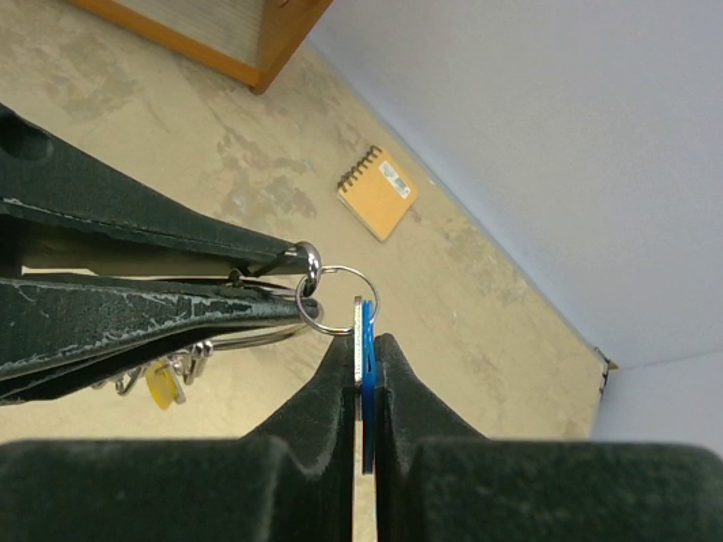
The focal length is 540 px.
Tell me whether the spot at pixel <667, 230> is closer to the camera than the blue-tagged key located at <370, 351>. no
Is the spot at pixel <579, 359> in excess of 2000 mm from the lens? no
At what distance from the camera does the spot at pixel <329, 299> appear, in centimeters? The range from the camera to the spot at pixel <329, 299> is 56.9 cm.
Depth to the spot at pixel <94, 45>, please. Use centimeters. Seen from the camera, the spot at pixel <94, 45> lies at a depth of 50.8 cm.
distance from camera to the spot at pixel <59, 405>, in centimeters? The spot at pixel <59, 405> sits 39.8 cm from the camera.
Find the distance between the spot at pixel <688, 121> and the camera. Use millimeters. The estimated depth of the spot at pixel <688, 121> from the camera is 568 mm.
